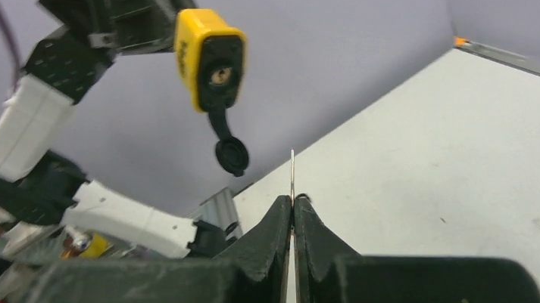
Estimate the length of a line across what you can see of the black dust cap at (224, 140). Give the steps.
Physical size ~ 4.0 cm
Opposite edges: (210, 112), (242, 175)
Size in the image = sqrt((242 - 210)**2 + (175 - 112)**2) = 71 px
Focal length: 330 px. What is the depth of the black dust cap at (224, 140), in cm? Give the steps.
Depth = focal length * physical size / size in the image = 330 * 4.0 / 71 = 18.6 cm
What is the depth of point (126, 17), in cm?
23.4
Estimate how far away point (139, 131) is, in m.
0.744
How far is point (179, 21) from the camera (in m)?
0.176
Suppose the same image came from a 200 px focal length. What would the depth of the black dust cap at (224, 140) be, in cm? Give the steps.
Depth = focal length * physical size / size in the image = 200 * 4.0 / 71 = 11.3 cm
